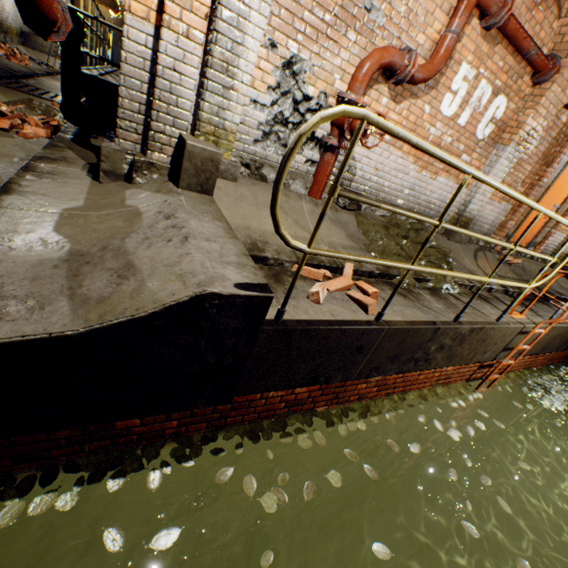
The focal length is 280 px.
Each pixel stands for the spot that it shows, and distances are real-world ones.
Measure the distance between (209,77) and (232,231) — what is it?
63.6 inches

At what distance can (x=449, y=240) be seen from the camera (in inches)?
219

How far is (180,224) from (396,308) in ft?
7.11

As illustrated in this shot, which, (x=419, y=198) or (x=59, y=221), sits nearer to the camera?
(x=59, y=221)

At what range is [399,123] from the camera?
401cm

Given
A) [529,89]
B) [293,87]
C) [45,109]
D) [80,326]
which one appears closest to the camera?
[80,326]

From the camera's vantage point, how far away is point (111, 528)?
5.55 ft

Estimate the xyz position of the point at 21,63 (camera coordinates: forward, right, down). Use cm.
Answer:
(901, -832, -700)

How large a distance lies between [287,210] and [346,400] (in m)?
2.33

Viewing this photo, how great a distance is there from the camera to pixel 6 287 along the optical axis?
147cm

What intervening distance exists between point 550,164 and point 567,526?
30.8 feet

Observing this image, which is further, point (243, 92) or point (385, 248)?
point (385, 248)

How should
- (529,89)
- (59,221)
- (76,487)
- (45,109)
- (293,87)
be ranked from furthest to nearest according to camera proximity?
(45,109), (529,89), (293,87), (59,221), (76,487)

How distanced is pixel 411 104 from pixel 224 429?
15.2ft

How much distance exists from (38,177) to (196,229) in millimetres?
1917

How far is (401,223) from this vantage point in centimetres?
453

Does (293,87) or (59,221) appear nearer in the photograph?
(59,221)

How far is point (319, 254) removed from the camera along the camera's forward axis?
69.4 inches

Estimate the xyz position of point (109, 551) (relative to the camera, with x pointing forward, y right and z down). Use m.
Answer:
(2.93, -1.80, 2.76)

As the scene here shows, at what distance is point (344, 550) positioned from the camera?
504 centimetres

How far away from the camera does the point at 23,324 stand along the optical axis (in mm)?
1299

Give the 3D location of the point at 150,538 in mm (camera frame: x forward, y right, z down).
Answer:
(3143, -1478, 2814)

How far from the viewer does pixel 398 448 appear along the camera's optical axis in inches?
115
